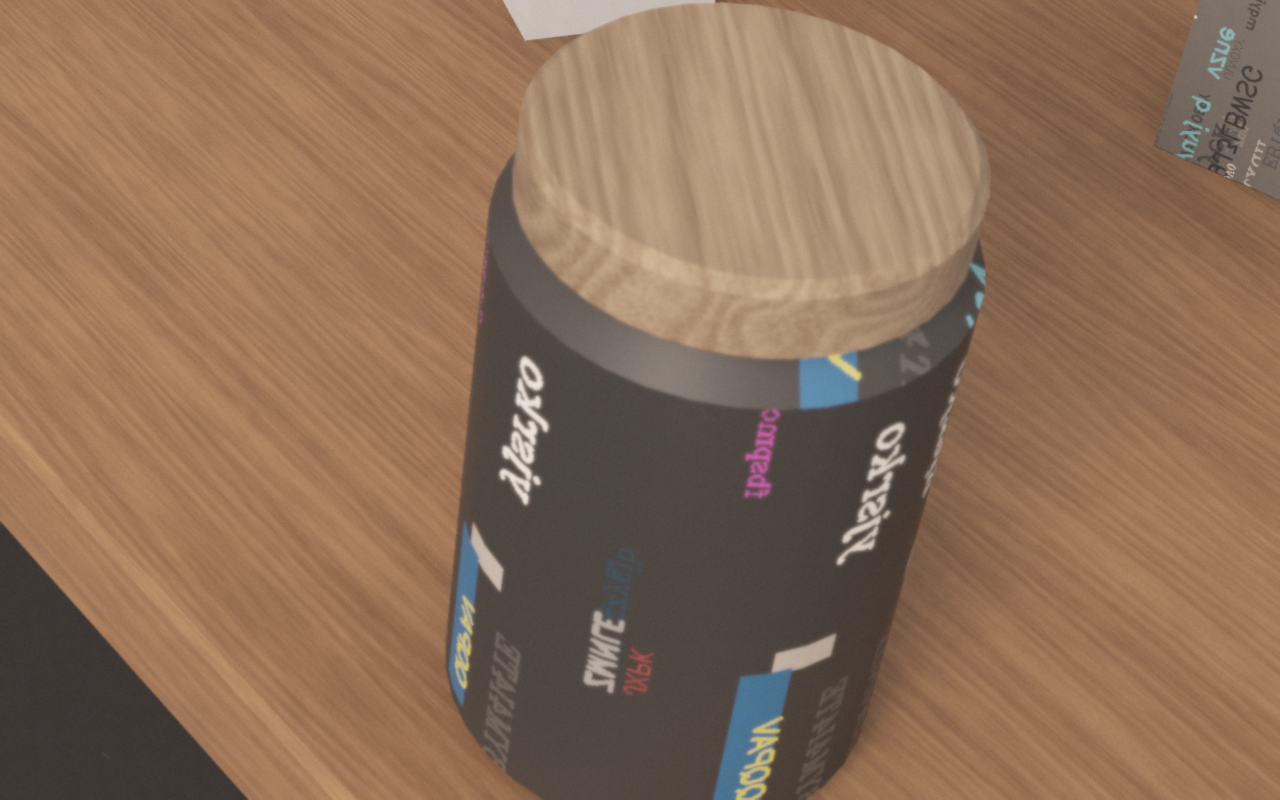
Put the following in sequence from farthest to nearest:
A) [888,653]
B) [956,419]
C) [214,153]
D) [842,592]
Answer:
[214,153] → [956,419] → [888,653] → [842,592]

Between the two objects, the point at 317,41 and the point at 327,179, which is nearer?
the point at 327,179

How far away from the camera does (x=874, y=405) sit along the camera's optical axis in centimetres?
36.5

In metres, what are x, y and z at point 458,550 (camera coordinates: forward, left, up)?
(0.425, 0.031, -0.025)

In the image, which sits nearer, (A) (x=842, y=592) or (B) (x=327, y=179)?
(A) (x=842, y=592)

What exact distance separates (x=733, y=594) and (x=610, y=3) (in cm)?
24.8

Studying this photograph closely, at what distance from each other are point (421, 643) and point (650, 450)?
0.350 ft

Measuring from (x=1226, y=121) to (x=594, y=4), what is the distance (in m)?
0.150

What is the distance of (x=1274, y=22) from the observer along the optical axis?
1.844ft

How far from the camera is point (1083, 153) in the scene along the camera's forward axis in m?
0.592

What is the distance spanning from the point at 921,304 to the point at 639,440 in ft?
0.148

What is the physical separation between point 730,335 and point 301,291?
191mm

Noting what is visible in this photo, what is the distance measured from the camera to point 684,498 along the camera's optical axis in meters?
0.371

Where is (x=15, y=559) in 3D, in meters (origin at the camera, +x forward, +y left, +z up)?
(1.379, 0.342, -0.087)

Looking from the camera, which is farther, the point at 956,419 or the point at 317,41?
the point at 317,41

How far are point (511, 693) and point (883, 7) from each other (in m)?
0.268

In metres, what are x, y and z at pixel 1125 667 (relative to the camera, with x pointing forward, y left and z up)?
(0.474, -0.091, -0.050)

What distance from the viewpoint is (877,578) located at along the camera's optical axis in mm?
400

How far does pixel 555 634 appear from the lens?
40.1 centimetres

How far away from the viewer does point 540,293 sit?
0.368 meters

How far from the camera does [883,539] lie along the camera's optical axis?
0.393 metres

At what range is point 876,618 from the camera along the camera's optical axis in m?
0.411

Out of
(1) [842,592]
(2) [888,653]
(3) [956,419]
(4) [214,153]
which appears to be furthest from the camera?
(4) [214,153]
